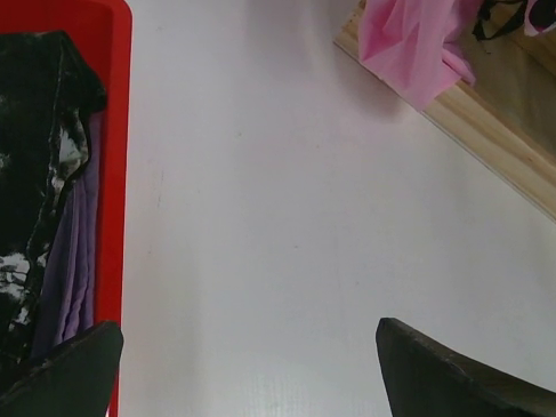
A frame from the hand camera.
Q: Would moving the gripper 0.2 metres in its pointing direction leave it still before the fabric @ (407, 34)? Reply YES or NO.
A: YES
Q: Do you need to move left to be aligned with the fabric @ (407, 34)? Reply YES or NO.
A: NO
